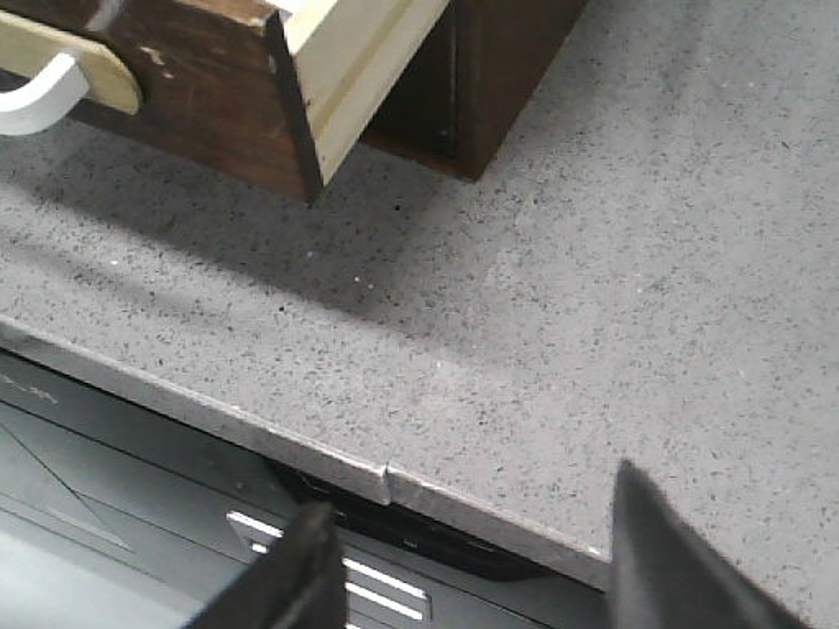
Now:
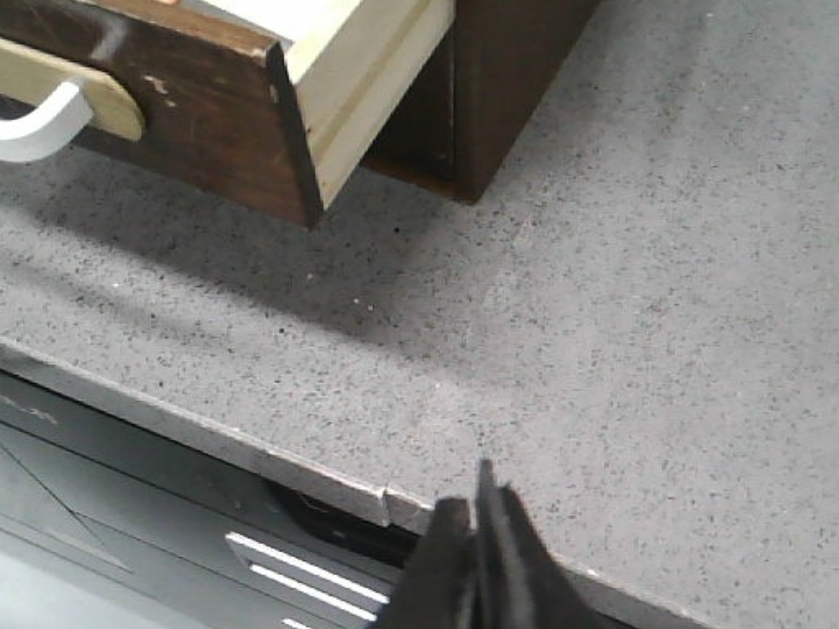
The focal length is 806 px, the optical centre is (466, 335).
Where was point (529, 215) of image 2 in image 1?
[531, 193]
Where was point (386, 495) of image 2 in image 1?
[387, 473]
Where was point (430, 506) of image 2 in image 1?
[432, 485]
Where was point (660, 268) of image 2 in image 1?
[663, 246]
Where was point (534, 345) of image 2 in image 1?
[536, 324]
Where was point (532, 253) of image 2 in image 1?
[534, 232]
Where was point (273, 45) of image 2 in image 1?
[271, 14]
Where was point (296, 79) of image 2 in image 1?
[295, 50]
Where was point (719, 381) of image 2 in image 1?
[722, 360]
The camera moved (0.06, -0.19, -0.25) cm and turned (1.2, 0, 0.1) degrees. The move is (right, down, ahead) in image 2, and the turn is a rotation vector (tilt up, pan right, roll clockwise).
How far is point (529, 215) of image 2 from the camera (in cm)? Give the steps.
Match in image 1: (531, 193)
Lens distortion: small
With the camera's turn undone = (531, 193) rotated by (-1.2, 0, -0.1) degrees = (531, 210)
Disparity in y = 210 - 215 = -5 px, too small to triangulate
Depth ≈ 44.6 cm
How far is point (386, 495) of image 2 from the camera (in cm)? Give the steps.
Match in image 1: (387, 473)
Lens distortion: small
With the camera's turn undone = (387, 473) rotated by (-1.2, 0, -0.1) degrees = (387, 491)
Disparity in y = 491 - 495 = -4 px, too small to triangulate
Depth ≈ 35.7 cm
